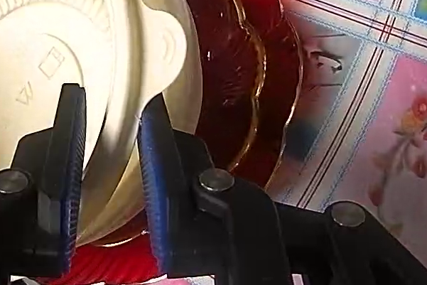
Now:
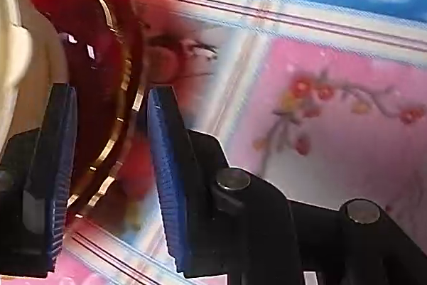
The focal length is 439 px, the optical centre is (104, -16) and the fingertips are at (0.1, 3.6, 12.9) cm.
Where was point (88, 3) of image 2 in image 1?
out of view
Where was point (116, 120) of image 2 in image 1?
[251, 126]
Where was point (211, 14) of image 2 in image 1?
[335, 21]
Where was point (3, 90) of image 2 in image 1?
[143, 79]
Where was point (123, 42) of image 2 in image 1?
[257, 42]
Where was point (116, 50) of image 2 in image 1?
[242, 49]
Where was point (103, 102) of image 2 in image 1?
[225, 105]
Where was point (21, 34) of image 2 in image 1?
[167, 21]
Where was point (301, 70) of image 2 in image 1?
[423, 92]
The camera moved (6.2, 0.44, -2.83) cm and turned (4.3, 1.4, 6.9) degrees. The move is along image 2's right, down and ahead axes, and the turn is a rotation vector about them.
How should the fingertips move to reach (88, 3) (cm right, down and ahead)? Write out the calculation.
Same point in image 1: out of view, so can't triangulate
Depth by eye ≈ 25.5 cm
Right of the camera = (x - centre x) · depth / focal length = (88 - 104) · 25.5 / 439 = -0.9 cm
Down from the camera = (y - centre y) · depth / focal length = (3 - (-16)) · 25.5 / 439 = 1.1 cm
Offset = (right, down, depth) - fingertips = (-0.9, 1.1, 25.5) - (0.1, 3.6, 12.9) = (-1.0, -2.5, 12.6) cm
Between the fingers? no
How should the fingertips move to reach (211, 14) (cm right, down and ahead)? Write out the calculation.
Same point in image 1: (335, 21)
Lens distortion: too large to triangulate
Depth by eye ≈ 24.2 cm
Right of the camera = (x - centre x) · depth / focal length = (211 - 104) · 24.2 / 439 = 5.9 cm
Down from the camera = (y - centre y) · depth / focal length = (14 - (-16)) · 24.2 / 439 = 1.7 cm
Offset = (right, down, depth) - fingertips = (5.9, 1.7, 24.2) - (0.1, 3.6, 12.9) = (5.8, -1.9, 11.3) cm
Between the fingers? no
